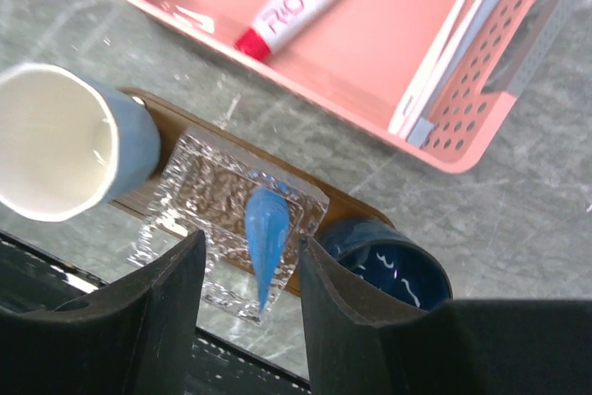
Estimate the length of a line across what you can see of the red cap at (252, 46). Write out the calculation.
Real span ≈ 2.4 cm
Opposite edges: (242, 36), (264, 58)
Span in the image = √((264 − 242)² + (58 − 36)²) = 31 px
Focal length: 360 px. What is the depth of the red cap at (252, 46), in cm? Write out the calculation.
Distance from the camera = focal length × real span / span in the image = 360 × 2.4 / 31 = 27.9 cm
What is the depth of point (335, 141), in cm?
32.5
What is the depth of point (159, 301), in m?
0.085
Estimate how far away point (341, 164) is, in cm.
32.8
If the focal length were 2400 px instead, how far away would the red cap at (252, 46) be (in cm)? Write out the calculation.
Distance from the camera = focal length × real span / span in the image = 2400 × 2.4 / 31 = 185.8 cm
